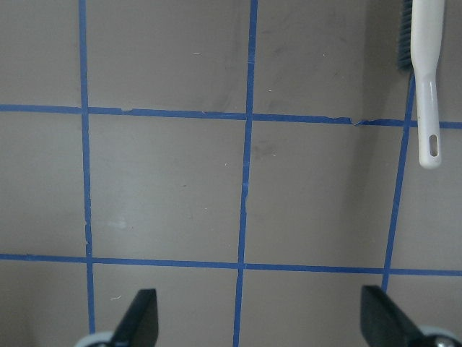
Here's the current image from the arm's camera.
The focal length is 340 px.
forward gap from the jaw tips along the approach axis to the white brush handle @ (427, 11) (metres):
0.29
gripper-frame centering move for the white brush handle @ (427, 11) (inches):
right by 9, up by 9
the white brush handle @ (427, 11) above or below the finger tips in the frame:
above
